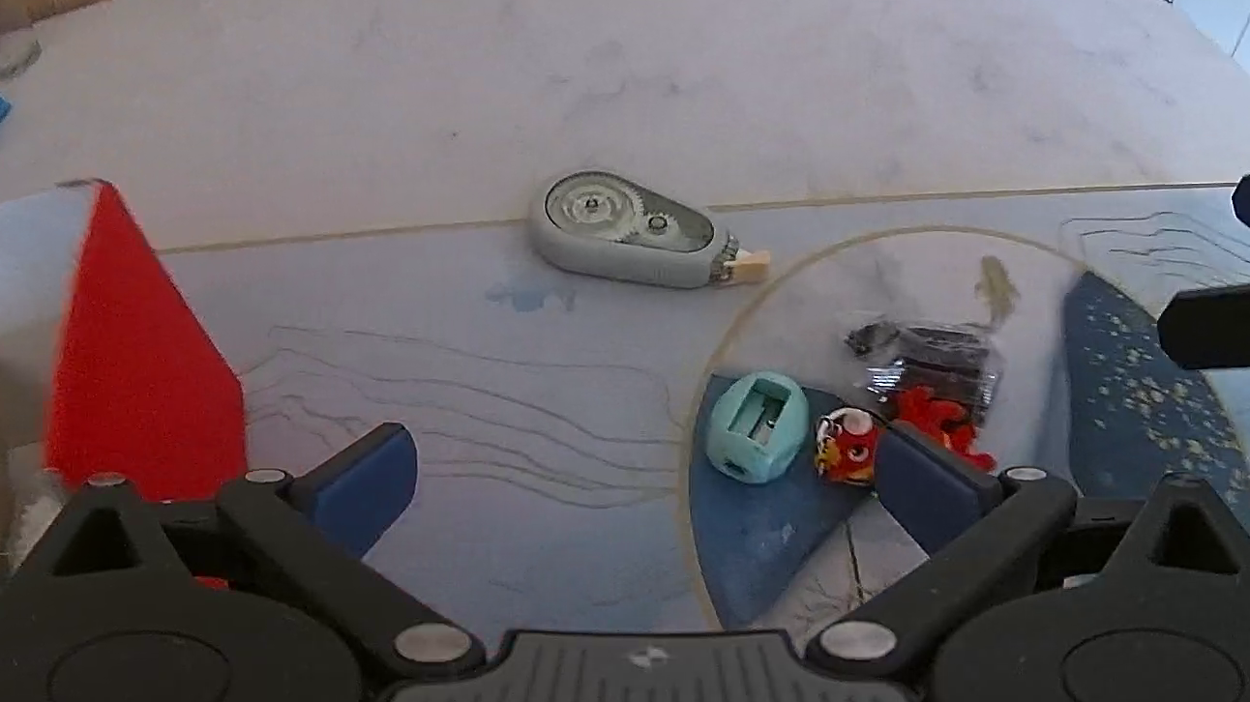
Question: Was the camera aimed too far left to have the red-and-white box at pixel (137, 348) centred?
[a] yes
[b] no
Answer: [b]

Question: Tracing a straight line with your finger from the dark packet at pixel (936, 360) toward the grey correction-tape dispenser, do you move right or left?
[a] right
[b] left
Answer: [b]

Question: Horizontally in the camera view, the space between the dark packet at pixel (936, 360) and the grey correction-tape dispenser lies on which side of the grey correction-tape dispenser, right or left?
[a] right
[b] left
Answer: [a]

Question: Does the red-and-white box at pixel (137, 348) appear somewhere other than right of the photo's centre?
[a] no
[b] yes
Answer: [b]

